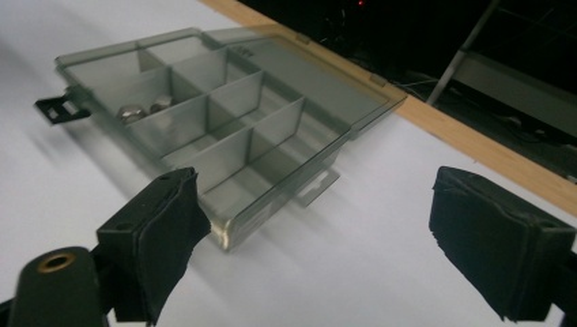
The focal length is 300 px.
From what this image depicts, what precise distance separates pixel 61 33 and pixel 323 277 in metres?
0.371

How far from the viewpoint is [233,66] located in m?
0.288

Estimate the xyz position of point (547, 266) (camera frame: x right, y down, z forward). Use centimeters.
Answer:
(5.3, 2.1, 6.0)

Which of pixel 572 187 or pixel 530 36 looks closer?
pixel 572 187

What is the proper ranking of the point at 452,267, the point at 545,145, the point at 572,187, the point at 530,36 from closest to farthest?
1. the point at 452,267
2. the point at 572,187
3. the point at 530,36
4. the point at 545,145

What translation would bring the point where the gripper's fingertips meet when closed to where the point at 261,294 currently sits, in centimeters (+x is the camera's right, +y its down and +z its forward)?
(-2.4, 7.1, 6.2)

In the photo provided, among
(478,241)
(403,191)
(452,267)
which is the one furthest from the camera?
(403,191)

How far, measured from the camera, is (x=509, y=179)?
32.6cm

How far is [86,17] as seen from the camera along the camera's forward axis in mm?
357

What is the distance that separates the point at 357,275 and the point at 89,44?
35.3cm

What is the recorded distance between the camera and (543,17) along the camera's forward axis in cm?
122.3

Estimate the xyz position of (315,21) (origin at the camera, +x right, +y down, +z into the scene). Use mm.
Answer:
(133, -694, 1442)

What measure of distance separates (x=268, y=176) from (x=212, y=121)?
0.215ft

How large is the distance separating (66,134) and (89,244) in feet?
0.342

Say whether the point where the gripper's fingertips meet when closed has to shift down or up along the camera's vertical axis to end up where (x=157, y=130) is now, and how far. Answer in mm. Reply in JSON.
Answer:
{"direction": "up", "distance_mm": 30}

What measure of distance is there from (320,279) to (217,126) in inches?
5.51

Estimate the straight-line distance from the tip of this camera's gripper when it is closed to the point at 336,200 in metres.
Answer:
0.128

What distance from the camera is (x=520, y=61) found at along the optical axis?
1.378m

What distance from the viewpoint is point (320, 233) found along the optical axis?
8.32 inches

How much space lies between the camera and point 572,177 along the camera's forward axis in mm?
1430

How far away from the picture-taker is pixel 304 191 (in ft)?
0.616

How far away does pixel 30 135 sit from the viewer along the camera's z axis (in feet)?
0.720

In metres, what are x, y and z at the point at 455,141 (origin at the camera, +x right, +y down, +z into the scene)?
(0.203, -0.027, 0.358)

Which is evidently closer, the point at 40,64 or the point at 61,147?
the point at 61,147

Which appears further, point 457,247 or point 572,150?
point 572,150

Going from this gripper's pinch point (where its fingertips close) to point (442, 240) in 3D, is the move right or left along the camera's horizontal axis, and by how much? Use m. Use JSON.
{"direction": "right", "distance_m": 0.037}

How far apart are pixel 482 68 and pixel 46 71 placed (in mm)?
1607
